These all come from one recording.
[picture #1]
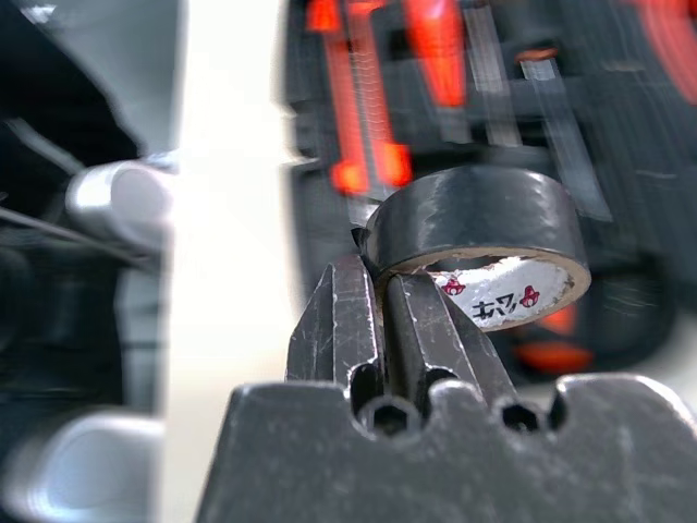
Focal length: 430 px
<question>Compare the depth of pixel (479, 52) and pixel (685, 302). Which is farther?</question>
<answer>pixel (479, 52)</answer>
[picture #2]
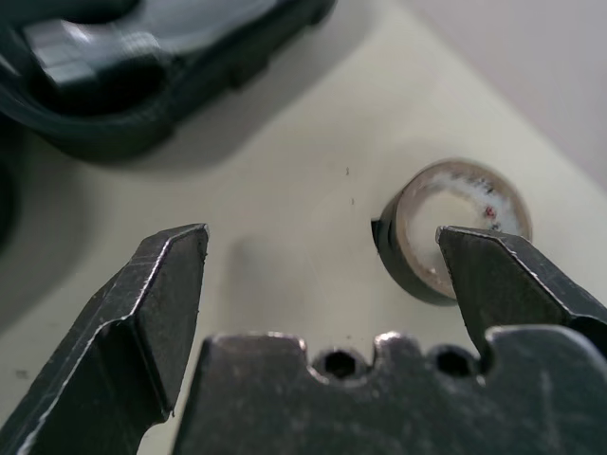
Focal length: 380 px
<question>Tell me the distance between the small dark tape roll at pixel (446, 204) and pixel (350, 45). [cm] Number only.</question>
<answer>8.2</answer>
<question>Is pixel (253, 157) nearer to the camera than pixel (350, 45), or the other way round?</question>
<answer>pixel (253, 157)</answer>
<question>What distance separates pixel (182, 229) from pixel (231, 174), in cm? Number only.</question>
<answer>4.7</answer>
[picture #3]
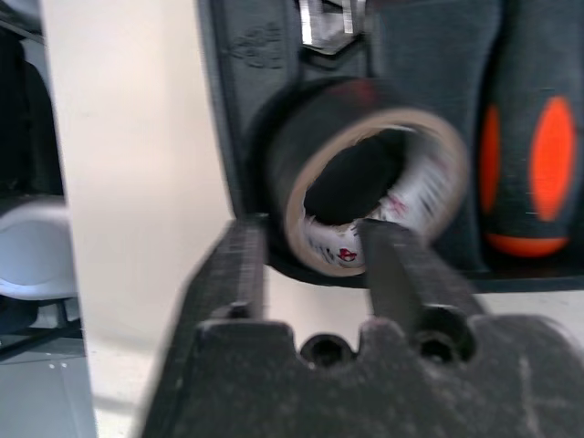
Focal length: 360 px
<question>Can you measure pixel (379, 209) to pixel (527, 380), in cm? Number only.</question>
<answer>8.2</answer>
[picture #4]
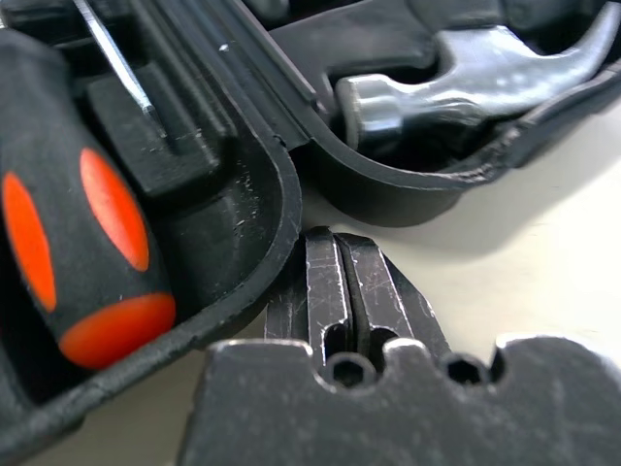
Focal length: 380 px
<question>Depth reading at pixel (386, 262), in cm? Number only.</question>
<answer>7.8</answer>
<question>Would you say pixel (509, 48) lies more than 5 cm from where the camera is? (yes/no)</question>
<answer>Yes.</answer>
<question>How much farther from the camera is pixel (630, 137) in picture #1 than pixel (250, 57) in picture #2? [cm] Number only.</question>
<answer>4.4</answer>
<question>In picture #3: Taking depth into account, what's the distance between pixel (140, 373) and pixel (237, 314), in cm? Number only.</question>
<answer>11.9</answer>
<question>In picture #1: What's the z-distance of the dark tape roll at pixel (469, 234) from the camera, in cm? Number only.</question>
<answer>8.0</answer>
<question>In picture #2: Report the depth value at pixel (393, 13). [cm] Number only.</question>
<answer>17.7</answer>
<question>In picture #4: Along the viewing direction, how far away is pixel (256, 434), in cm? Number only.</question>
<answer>4.4</answer>
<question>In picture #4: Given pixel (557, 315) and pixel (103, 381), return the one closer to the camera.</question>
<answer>pixel (103, 381)</answer>
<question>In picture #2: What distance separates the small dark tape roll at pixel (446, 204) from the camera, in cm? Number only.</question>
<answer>14.5</answer>
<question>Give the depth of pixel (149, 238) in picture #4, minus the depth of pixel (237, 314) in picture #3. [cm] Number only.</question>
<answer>3.3</answer>
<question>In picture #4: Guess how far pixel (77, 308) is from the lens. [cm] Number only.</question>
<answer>7.7</answer>
